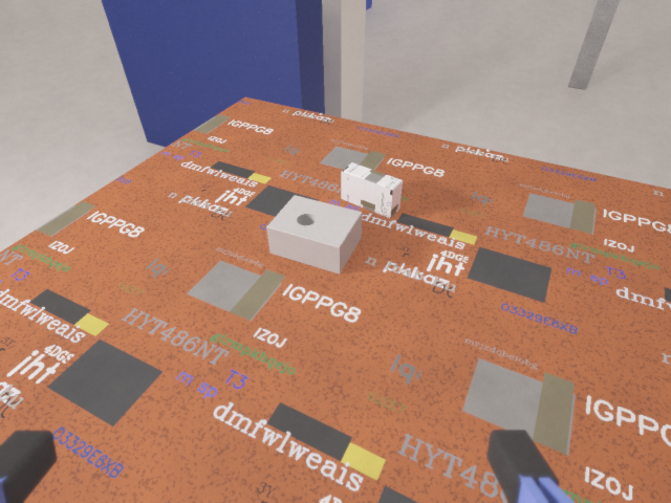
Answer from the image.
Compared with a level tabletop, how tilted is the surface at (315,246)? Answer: 89°
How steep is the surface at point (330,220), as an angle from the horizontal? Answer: 0°
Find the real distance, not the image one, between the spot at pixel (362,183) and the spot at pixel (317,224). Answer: 0.07m
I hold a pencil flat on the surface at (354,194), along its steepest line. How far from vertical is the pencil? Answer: 0°
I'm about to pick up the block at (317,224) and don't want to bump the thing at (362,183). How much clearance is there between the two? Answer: 0.04m
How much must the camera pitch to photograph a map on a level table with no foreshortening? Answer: 48°
